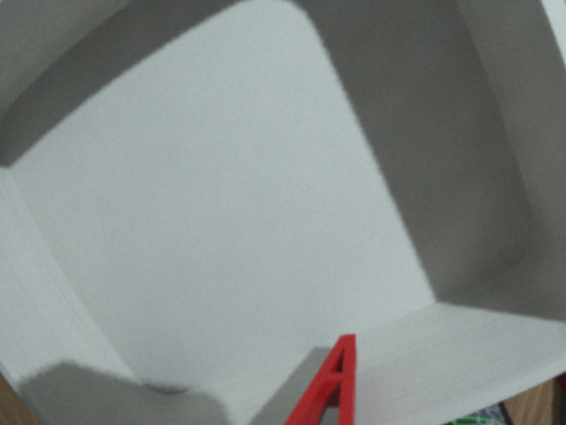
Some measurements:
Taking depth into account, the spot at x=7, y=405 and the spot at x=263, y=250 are nine inches apart.
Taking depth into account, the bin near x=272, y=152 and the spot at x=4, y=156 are five inches apart.
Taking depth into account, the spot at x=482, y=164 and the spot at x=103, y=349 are seven inches apart.
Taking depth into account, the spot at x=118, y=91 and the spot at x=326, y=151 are three inches apart.
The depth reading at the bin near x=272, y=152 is five inches.
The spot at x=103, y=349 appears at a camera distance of seven inches.
